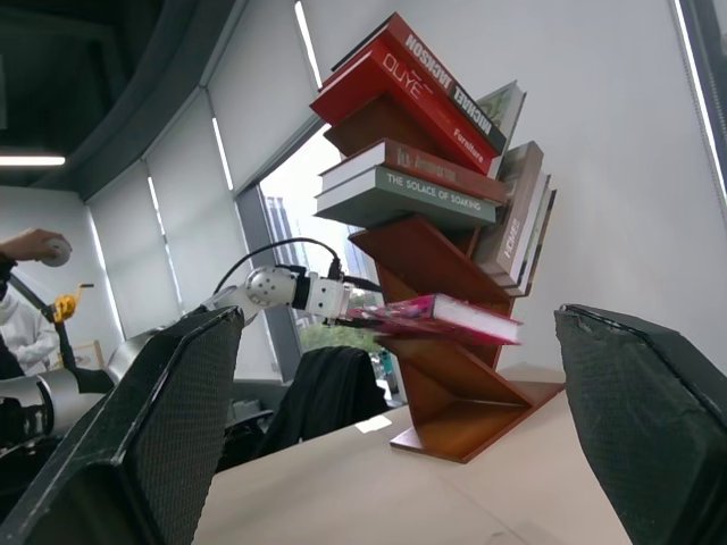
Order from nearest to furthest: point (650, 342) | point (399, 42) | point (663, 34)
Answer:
point (650, 342) < point (399, 42) < point (663, 34)

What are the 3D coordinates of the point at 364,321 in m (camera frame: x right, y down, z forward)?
(0.008, 0.068, 0.606)

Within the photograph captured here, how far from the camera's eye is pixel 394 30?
0.512 metres

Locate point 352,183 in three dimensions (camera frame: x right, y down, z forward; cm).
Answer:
(-0.6, -10.2, 52.2)

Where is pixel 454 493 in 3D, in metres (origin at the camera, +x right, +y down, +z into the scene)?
(0.110, 0.253, 0.506)

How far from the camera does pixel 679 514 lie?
0.062m

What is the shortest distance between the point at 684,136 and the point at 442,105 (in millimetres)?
472

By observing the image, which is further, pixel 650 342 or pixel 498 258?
pixel 498 258

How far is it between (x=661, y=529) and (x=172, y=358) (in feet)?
0.258

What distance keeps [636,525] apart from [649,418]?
1.9 centimetres

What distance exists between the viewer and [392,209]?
55.0 centimetres

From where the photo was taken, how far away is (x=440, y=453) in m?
0.603

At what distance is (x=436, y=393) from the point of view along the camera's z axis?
2.501ft

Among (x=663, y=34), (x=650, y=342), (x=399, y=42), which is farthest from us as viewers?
(x=663, y=34)

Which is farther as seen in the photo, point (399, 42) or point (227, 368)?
point (399, 42)

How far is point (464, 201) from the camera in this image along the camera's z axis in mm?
567

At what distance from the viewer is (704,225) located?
0.726m

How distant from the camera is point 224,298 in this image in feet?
1.906

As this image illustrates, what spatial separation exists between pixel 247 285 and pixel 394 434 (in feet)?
1.198

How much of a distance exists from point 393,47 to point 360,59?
0.134 ft

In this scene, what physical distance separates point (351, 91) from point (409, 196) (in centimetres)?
17.0

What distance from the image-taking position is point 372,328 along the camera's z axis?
65.3cm
